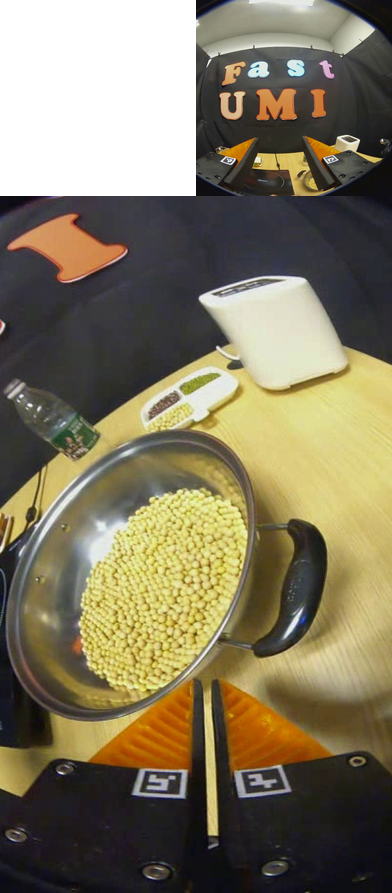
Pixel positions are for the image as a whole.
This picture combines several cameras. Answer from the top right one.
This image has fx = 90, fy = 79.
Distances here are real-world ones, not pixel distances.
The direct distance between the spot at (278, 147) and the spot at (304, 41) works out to two thousand seven hundred forty millimetres.
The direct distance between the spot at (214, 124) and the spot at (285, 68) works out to one thousand fifty-two millimetres.
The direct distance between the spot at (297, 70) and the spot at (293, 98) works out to three hundred fifty millimetres.
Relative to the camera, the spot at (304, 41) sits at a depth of two thousand millimetres.
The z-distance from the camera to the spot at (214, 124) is five hundred ninety-five millimetres.
